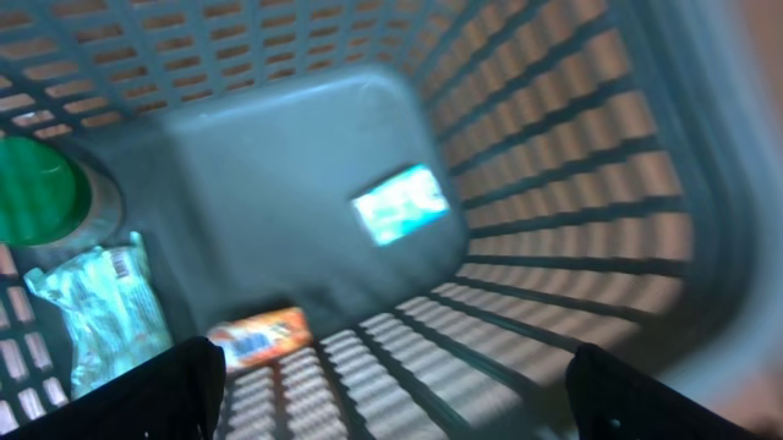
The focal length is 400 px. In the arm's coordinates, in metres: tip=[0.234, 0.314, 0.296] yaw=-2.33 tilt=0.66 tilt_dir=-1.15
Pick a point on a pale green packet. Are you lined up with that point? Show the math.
Pale green packet: pixel (96, 286)
Spot straight below the gripper: (304, 300)
Offset right in the picture ≈ -0.156 m
Offset up in the picture ≈ 0.010 m
Picture right, in the arm's axes = (cos(yaw), sin(yaw)) = (cos(-2.33), sin(-2.33)) = (-0.688, -0.725)
Picture up, in the arm's axes = (-sin(yaw), cos(yaw)) = (0.725, -0.688)
Move = offset right * picture right + offset up * picture up = -0.156 * (-0.688, -0.725) + 0.010 * (0.725, -0.688) = (0.115, 0.106) m
Goal = tip + move = (0.234, 0.314) + (0.115, 0.106) = (0.349, 0.420) m
Length of the move = sqrt(0.115^2 + 0.106^2) = 0.156 m
Lined up (within 0.02 m)? 0.156 >= 0.02, so no
